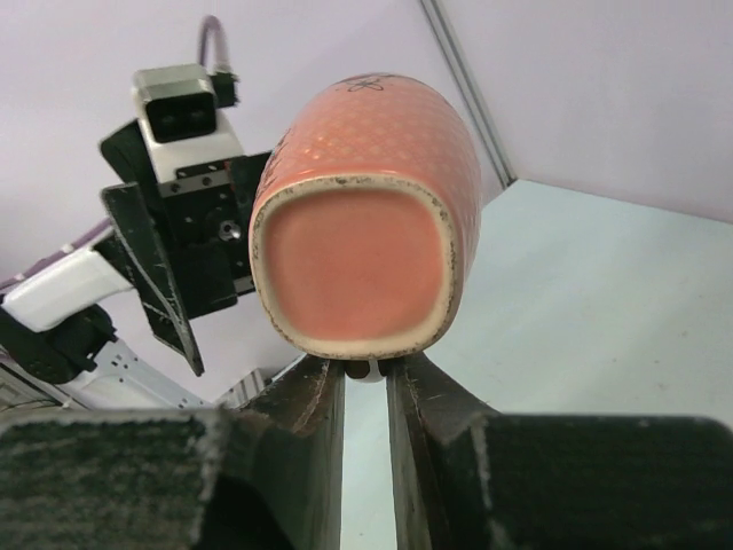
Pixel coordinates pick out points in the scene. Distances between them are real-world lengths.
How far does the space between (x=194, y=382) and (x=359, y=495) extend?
1.667 feet

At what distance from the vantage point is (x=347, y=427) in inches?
28.58

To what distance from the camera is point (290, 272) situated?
0.094 metres

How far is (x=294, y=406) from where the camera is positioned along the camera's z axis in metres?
0.078

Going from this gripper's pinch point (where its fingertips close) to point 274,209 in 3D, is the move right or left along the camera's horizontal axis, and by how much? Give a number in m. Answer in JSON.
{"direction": "left", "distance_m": 0.018}

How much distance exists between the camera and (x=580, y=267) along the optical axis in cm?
71.7

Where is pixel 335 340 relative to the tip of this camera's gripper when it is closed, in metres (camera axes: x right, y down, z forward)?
(-0.007, -0.003, -0.050)

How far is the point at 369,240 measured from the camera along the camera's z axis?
0.299ft

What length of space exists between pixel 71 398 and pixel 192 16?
724 millimetres

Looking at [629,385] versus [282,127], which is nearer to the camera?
[629,385]

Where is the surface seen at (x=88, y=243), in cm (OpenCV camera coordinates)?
(-26.5, -3.2, 41.6)

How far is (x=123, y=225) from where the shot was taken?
263mm

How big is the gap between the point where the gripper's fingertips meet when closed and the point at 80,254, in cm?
38.5

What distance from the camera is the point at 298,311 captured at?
98 millimetres

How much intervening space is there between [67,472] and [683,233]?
2.613 ft

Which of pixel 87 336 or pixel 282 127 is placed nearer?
pixel 87 336

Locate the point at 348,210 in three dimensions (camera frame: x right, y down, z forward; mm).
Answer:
(-4, -13, 89)

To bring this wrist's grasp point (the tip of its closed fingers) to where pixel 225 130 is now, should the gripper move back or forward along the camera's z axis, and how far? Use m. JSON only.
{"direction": "forward", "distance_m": 0.154}

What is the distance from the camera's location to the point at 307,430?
62 millimetres

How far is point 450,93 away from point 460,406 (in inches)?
38.71

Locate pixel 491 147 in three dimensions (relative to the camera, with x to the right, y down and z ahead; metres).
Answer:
(0.274, -0.297, 1.015)

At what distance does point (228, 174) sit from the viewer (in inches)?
11.92

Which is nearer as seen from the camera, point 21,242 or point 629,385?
point 629,385

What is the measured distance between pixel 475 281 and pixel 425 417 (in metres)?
0.784

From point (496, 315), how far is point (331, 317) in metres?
0.676

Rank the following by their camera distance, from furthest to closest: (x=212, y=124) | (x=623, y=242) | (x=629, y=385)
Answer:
1. (x=623, y=242)
2. (x=629, y=385)
3. (x=212, y=124)

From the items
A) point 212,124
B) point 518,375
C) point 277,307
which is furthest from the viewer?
point 518,375
